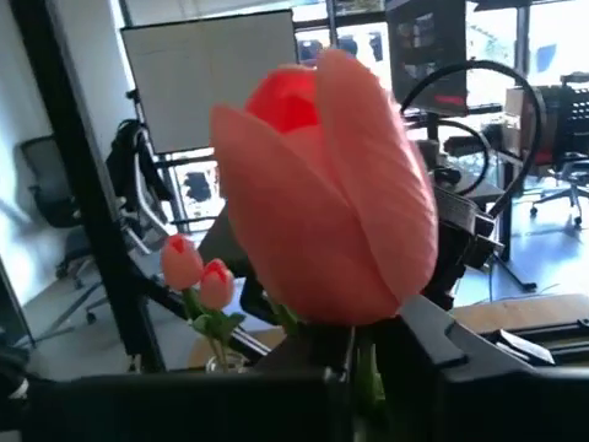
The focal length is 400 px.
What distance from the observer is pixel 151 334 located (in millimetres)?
588

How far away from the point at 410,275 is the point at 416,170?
2.2 cm

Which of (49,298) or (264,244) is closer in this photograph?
(264,244)

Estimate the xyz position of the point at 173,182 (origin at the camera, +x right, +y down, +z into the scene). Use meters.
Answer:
(-0.982, -0.318, 3.390)

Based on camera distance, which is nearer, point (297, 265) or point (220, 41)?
point (297, 265)

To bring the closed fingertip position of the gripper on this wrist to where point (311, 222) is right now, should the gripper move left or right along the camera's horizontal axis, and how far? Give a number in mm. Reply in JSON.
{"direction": "left", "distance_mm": 18}

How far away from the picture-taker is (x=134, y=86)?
9.862 feet

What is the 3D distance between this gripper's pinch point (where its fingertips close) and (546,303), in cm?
74.7

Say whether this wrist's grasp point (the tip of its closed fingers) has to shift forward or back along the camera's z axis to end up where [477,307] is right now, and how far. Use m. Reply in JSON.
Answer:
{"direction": "forward", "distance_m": 0.615}

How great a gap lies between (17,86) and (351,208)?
3947 mm

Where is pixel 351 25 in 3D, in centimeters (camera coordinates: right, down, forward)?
(47.1, -160.1, 321.8)

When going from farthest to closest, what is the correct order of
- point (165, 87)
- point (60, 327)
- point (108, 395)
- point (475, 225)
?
point (165, 87) → point (60, 327) → point (475, 225) → point (108, 395)

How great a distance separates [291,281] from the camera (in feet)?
0.263

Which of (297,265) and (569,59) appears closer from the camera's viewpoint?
(297,265)

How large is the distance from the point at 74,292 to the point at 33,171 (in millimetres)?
1000

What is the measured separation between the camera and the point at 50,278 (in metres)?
3.384

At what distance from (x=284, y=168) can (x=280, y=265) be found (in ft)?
0.063

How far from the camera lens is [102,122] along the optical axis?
10.903ft

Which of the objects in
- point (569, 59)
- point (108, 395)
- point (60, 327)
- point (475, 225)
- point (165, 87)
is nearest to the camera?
point (108, 395)

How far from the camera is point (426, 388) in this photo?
0.063 metres

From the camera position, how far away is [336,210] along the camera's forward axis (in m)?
0.076

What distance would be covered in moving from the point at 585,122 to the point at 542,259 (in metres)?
1.022

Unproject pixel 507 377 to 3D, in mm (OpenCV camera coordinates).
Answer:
(23, 17, 40)

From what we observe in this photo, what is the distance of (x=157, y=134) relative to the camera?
10.115ft

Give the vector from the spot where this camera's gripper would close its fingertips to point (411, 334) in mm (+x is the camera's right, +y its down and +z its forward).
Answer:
(0, 2, -38)

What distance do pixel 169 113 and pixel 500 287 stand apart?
256.8 centimetres

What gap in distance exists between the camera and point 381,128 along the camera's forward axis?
77 millimetres
